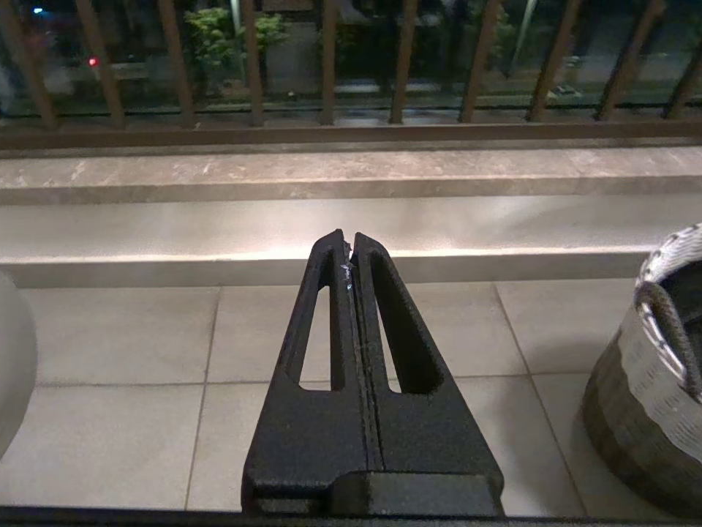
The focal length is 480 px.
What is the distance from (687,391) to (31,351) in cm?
62.1

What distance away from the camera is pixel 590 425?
0.813m

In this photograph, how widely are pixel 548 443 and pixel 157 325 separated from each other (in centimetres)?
75.4

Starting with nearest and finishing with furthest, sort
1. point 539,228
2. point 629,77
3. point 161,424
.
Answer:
point 161,424 → point 629,77 → point 539,228

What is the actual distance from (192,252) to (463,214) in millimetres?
556

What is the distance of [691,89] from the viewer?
0.907m

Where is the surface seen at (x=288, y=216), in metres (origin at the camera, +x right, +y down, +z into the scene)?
(-0.127, -0.093, 0.941)

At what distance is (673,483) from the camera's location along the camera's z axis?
65.9 centimetres

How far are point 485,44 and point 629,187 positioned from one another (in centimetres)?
37.7

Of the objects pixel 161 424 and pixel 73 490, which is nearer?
pixel 73 490

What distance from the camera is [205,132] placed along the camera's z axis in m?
0.865

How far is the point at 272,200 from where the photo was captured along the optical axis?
91.3 centimetres

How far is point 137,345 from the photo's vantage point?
2.980 feet

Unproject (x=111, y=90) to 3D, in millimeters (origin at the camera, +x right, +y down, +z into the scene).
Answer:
(-423, -306, 806)

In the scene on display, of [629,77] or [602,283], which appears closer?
[629,77]

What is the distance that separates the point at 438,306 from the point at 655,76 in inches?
22.94

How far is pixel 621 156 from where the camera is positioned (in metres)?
0.949

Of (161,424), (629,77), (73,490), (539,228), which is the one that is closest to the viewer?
(73,490)

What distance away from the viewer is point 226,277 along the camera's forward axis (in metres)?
1.016

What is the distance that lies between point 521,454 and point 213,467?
1.655 feet

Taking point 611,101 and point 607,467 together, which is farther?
point 611,101

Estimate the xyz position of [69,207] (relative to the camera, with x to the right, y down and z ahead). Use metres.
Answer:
(-0.550, -0.110, 0.881)

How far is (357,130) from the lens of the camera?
2.939 feet
